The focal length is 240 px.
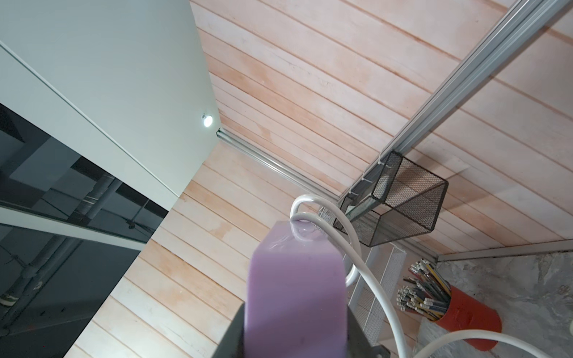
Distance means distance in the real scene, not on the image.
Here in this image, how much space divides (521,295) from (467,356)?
0.18m

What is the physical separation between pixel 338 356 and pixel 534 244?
72.1 cm

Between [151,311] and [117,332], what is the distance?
0.11 m

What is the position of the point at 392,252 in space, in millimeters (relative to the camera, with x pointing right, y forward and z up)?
(363, 811, -232)

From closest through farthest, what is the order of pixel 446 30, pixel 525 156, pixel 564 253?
pixel 446 30 → pixel 525 156 → pixel 564 253

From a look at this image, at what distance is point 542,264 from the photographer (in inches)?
18.78

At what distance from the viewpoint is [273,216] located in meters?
0.90

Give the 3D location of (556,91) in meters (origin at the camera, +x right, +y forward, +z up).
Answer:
(0.375, 0.320, 0.114)

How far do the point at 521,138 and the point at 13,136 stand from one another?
101.61 inches

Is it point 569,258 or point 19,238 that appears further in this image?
point 19,238

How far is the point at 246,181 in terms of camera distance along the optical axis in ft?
3.08

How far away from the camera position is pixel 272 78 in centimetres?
60.8

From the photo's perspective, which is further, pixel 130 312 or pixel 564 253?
pixel 130 312

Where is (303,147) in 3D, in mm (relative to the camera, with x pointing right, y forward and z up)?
(56, 780, 96)

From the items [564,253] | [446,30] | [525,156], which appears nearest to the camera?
[446,30]

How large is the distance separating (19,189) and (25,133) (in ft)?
1.21

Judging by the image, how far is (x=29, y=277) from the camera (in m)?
1.99

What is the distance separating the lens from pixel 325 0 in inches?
15.71

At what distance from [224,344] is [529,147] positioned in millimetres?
547

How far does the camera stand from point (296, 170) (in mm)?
931

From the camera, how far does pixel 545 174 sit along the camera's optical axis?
0.41m

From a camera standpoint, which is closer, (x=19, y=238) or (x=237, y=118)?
(x=237, y=118)

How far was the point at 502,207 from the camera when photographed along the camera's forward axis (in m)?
0.52
